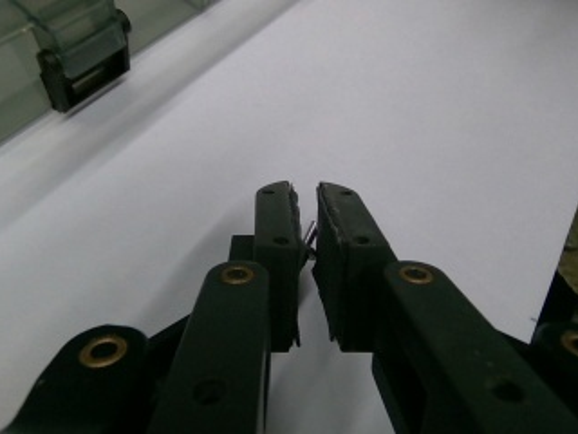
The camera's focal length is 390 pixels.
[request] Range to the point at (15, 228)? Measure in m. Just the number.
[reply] 0.106
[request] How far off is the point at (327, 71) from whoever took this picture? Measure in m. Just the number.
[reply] 0.158
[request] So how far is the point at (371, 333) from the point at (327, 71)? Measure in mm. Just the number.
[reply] 113
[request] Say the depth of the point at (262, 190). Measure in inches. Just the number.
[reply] 3.9
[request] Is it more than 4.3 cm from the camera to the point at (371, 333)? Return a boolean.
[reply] true
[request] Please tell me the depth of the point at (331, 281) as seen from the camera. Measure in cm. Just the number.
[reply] 8.6
